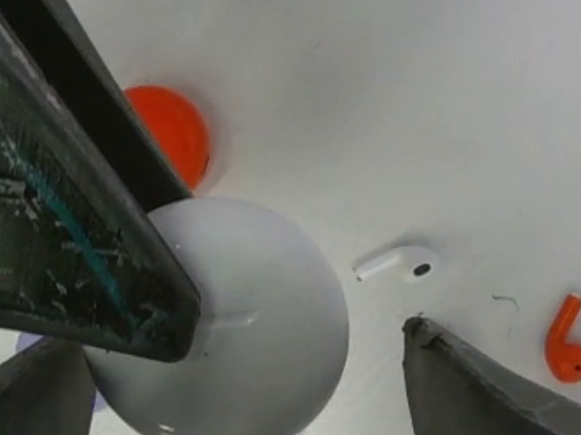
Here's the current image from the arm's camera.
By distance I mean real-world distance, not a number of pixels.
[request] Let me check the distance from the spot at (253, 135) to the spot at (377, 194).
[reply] 5.5 centimeters
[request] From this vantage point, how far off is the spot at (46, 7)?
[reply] 12.3 centimeters
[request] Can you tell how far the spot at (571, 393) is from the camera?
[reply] 25.8 centimeters
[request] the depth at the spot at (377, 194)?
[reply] 26.9 centimeters
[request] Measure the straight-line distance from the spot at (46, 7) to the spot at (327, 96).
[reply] 16.0 centimeters
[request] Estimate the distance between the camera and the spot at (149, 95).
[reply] 26.5 centimeters
